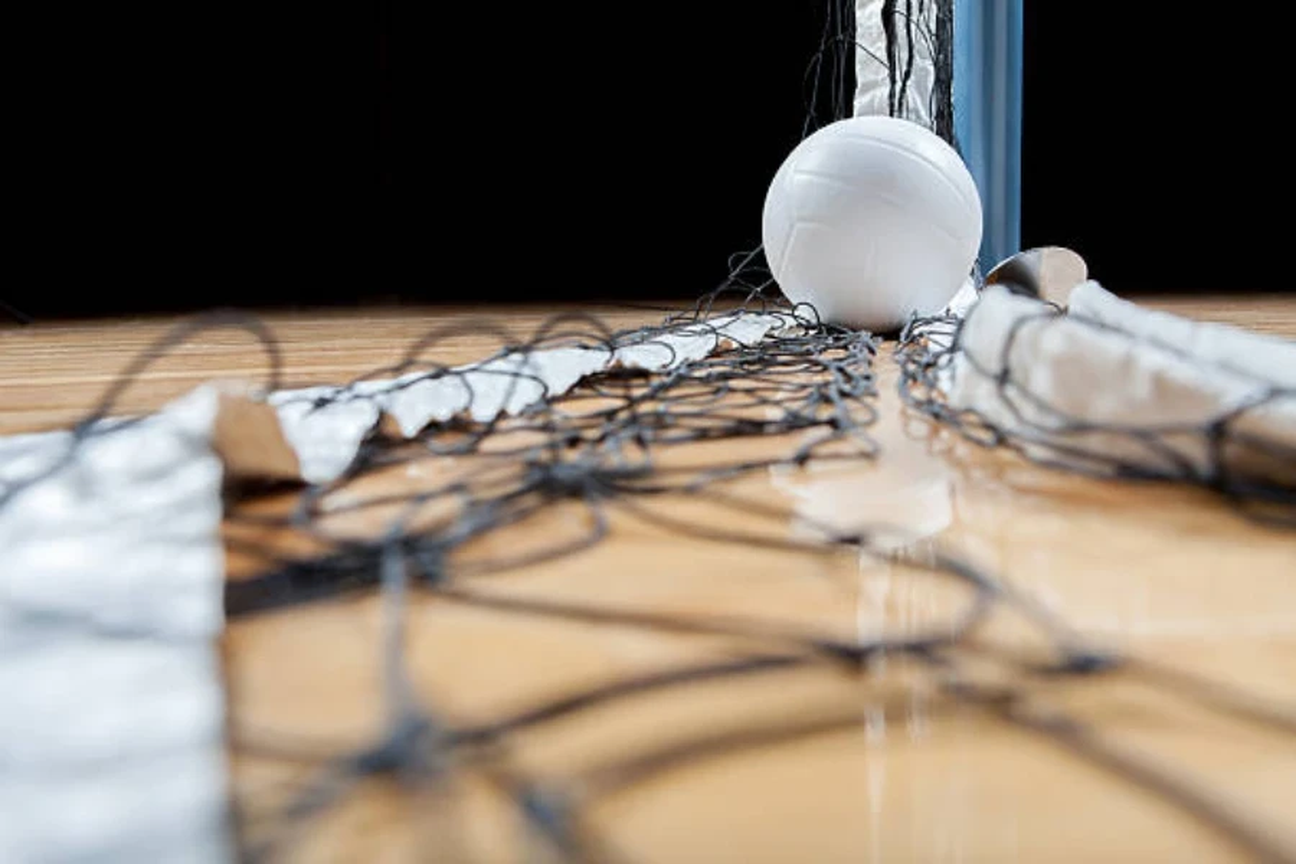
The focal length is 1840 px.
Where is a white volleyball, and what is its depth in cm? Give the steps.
Pixel: (871, 223)
Endpoints: (765, 246), (978, 200)
Size in the image = sqrt((978 - 765)^2 + (246 - 200)^2) = 218 px
Actual size ≈ 21.0 cm
Distance from the camera = focal length * actual size / size in the image = 1840 * 21.0 / 218 = 177.2 cm
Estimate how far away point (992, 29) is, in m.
2.259
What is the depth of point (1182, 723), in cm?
83.5
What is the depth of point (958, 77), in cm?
224.4
